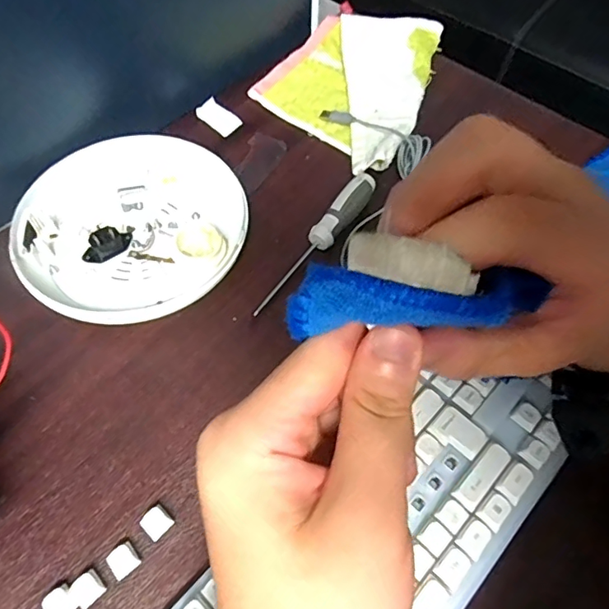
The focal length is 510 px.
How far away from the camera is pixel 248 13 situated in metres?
0.620

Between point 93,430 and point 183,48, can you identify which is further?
point 183,48

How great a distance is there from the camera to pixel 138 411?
39.5 centimetres

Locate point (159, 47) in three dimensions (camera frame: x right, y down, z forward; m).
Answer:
(-0.177, -0.312, 0.618)

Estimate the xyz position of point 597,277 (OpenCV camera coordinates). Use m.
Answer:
(0.084, -0.008, 0.151)

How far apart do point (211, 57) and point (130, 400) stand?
1.504 feet

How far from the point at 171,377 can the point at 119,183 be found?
213 millimetres

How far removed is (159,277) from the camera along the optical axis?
448mm

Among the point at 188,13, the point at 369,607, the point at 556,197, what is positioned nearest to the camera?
the point at 369,607

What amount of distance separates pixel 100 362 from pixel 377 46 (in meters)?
0.486

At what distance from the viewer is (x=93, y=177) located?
1.625 feet

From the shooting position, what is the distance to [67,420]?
390 millimetres

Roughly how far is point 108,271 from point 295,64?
13.58 inches

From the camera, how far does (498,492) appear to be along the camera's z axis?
0.353 m

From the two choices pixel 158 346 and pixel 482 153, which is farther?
pixel 158 346

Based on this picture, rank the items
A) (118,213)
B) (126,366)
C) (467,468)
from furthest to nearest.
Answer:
(118,213)
(126,366)
(467,468)

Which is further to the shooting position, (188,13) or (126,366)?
(188,13)

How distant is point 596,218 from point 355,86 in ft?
1.624

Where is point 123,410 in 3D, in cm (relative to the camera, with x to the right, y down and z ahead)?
(-14.1, 8.2, 39.4)

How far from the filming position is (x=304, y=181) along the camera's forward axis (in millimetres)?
537

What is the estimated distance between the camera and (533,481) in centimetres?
35.9

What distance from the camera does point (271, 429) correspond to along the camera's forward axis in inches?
5.42

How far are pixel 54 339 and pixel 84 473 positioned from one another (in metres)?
0.125
